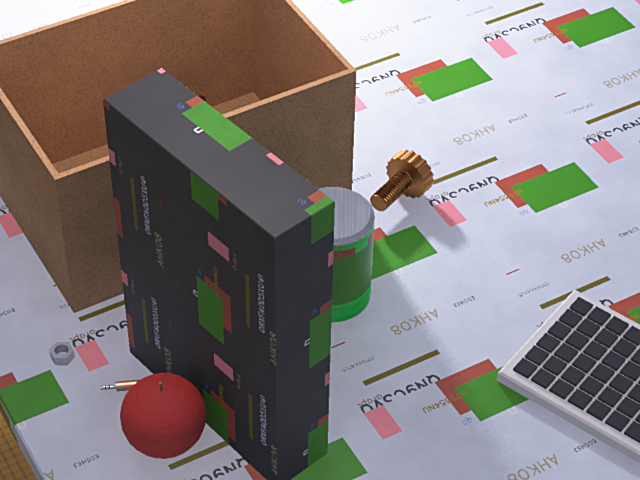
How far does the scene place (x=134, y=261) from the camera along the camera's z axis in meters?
1.350

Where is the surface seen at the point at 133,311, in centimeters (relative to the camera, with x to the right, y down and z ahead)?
(-16.3, 6.2, 140.5)

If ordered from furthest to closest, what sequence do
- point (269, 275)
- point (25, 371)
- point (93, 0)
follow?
point (93, 0) → point (25, 371) → point (269, 275)

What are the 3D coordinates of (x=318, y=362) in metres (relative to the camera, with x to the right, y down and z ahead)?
(-0.001, 0.098, 1.283)

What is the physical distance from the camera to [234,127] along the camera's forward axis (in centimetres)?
122.2

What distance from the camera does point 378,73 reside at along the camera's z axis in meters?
1.742

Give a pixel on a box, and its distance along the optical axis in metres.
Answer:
[224, 271], 1.228 metres

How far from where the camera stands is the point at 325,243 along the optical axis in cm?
119.0

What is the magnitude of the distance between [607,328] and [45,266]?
53.0 cm

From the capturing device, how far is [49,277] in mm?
1523

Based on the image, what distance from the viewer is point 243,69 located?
5.524 ft

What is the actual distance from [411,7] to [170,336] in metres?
0.617

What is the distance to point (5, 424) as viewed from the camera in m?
2.432

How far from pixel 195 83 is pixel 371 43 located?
0.743ft

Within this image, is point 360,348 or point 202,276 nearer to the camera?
point 202,276

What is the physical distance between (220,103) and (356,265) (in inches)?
13.32

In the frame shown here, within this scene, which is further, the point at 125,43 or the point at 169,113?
the point at 125,43

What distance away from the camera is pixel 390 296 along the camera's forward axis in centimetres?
151.2
